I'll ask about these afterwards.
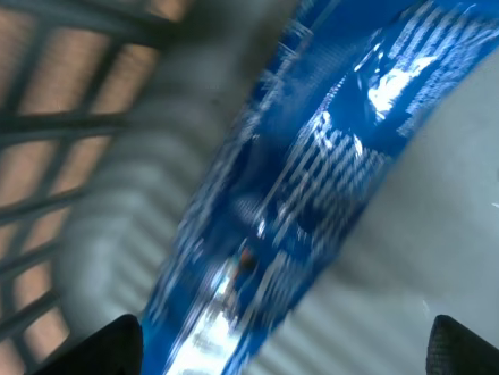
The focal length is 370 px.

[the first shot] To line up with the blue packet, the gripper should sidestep right.
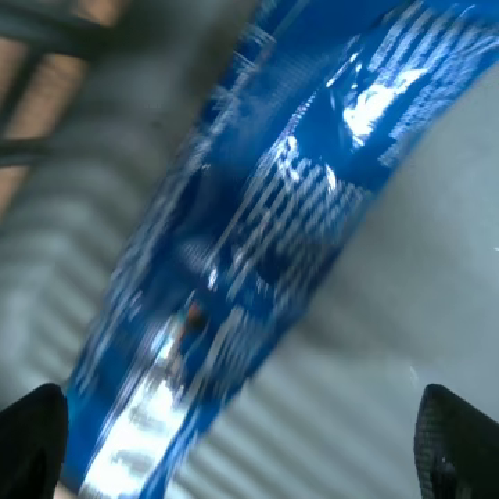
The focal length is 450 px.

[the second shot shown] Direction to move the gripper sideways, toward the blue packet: right.
